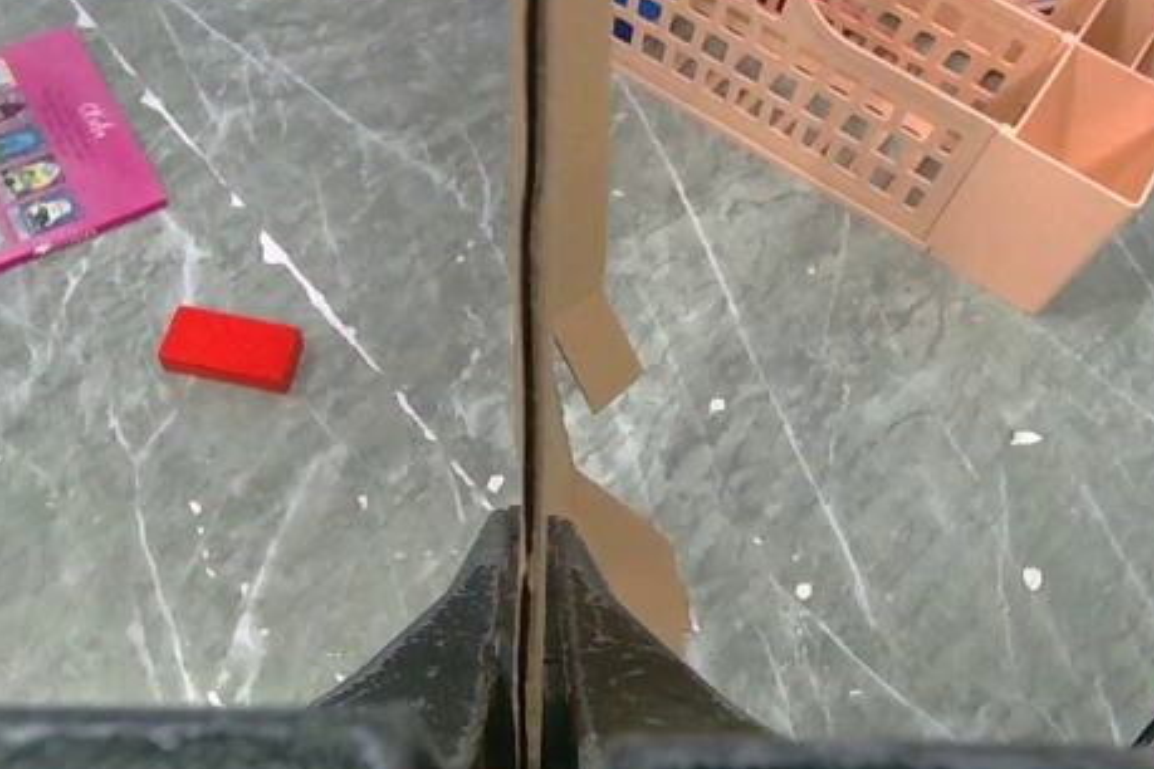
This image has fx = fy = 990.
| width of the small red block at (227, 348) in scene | 0.031 meters |
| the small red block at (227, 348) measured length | 0.059 meters |
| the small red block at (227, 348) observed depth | 0.441 meters |
